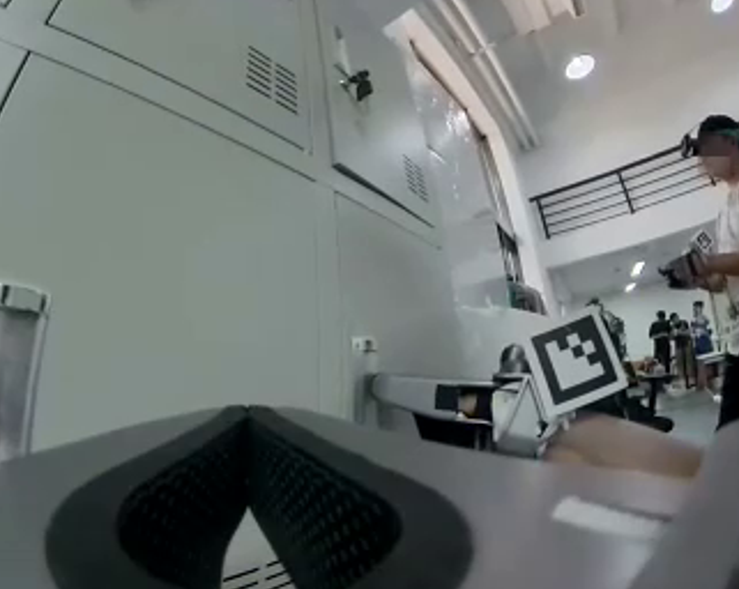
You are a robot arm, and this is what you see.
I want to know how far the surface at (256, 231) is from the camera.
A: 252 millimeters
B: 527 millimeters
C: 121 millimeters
A
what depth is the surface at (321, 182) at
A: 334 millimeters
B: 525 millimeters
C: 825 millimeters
A
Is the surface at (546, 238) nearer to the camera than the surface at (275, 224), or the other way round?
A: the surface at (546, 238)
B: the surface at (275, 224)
B
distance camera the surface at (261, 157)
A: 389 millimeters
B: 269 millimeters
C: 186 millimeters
B
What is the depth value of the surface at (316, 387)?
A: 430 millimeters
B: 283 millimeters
B
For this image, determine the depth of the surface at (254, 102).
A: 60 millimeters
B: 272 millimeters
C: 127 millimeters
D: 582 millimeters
B
